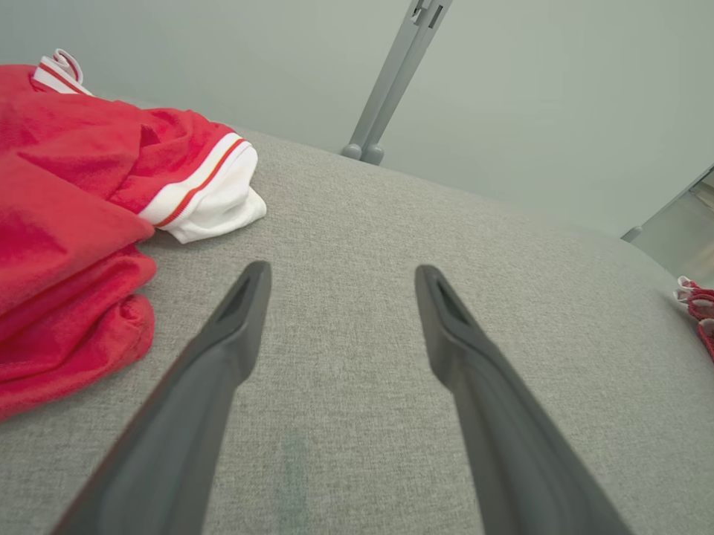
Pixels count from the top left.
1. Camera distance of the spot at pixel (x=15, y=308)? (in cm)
The camera is 11.0 centimetres from the spot at pixel (x=15, y=308).
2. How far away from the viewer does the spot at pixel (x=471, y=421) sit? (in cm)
Maybe 7.0 centimetres.
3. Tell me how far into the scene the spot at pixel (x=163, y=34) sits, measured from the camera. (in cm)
Maybe 48.0 centimetres.
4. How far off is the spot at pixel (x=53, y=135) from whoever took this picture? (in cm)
Approximately 16.8 centimetres.
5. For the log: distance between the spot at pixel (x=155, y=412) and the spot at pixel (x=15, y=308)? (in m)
roughly 0.095 metres
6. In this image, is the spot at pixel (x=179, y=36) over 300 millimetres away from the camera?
Yep.
